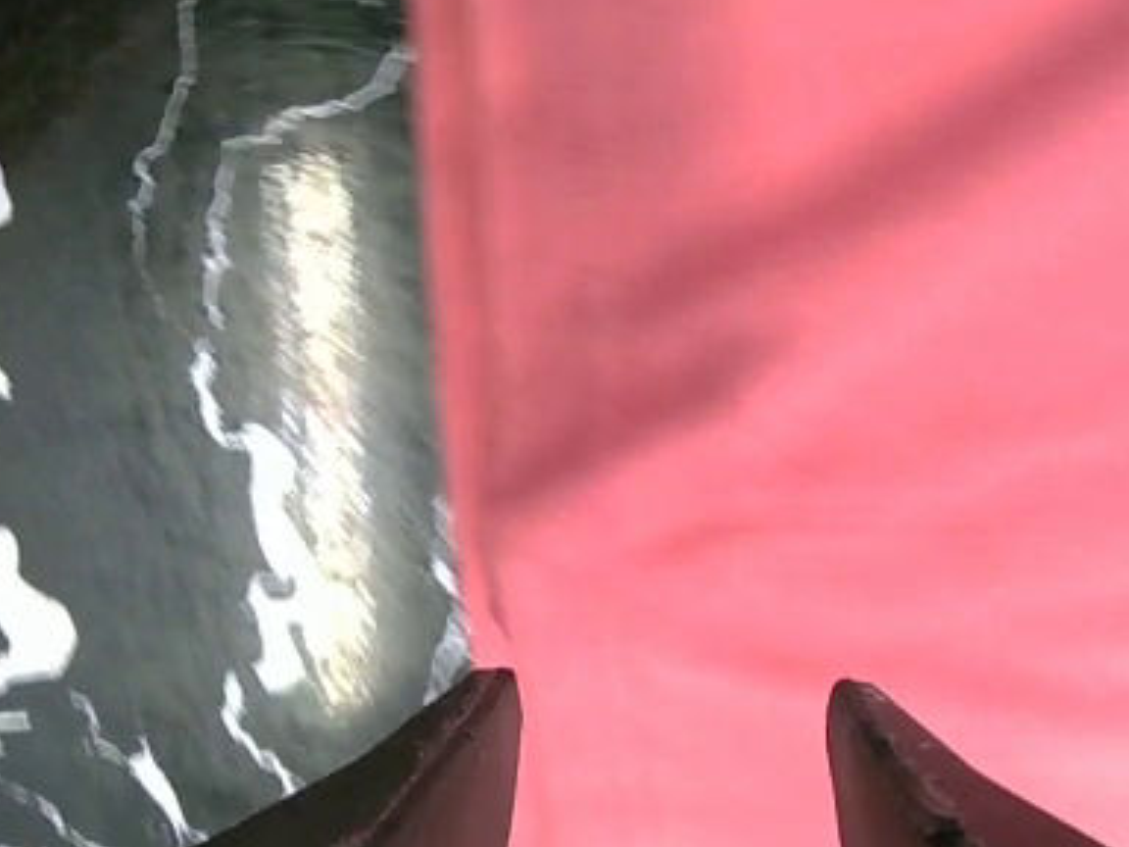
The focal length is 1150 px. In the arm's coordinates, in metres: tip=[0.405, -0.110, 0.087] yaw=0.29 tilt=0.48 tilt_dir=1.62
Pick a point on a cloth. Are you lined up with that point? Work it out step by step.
Cloth: at (1030, 283)
Going straight down, the gripper lands at: (634, 524)
Error right in the picture ~ 0.067 m
Error up in the picture ~ 0.043 m
Picture right, in the arm's axes = (cos(yaw), sin(yaw)) = (cos(0.29), sin(0.29)) = (0.958, 0.286)
Picture up, in the arm's axes = (-sin(yaw), cos(yaw)) = (-0.286, 0.958)
Move = error right * picture right + error up * picture up = 0.067 * (0.958, 0.286) + 0.043 * (-0.286, 0.958) = (0.052, 0.060) m
Goal = tip + move = (0.405, -0.110) + (0.052, 0.060) = (0.457, -0.050) m
Length of the move = sqrt(0.052**2 + 0.060**2) = 0.079 m
Lined up (within 0.02 m)? 0.079 >= 0.02, so no
